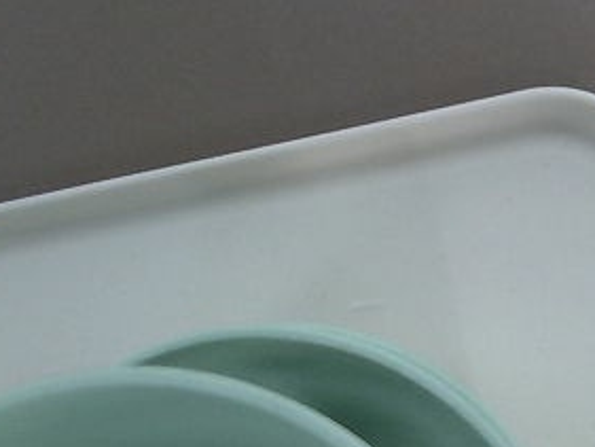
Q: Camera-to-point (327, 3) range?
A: 28.8 cm
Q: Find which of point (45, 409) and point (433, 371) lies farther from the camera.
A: Point (433, 371)
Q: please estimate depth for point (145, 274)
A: 29.6 cm
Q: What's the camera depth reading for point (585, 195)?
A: 26.2 cm
